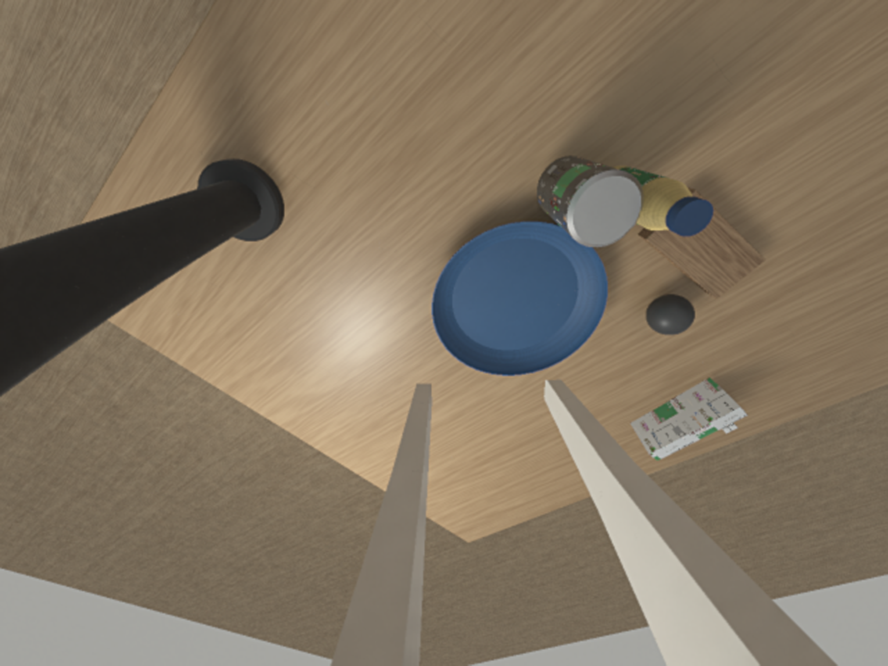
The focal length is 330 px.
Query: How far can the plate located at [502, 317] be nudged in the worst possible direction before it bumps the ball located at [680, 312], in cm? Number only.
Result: 7
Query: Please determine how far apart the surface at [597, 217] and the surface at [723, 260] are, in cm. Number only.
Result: 25
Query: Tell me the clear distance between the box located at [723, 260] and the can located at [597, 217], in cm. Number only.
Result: 9
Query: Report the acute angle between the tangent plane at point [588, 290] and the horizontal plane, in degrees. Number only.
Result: 37
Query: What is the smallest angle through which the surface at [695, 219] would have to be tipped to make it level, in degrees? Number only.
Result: 0
